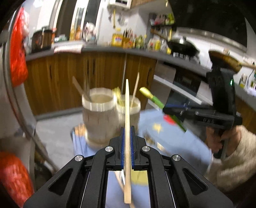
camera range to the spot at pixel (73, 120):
101 cm
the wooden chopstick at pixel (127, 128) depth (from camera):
13 cm
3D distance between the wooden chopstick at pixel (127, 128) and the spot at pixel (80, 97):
107 cm
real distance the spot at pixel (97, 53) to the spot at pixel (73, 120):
79 cm
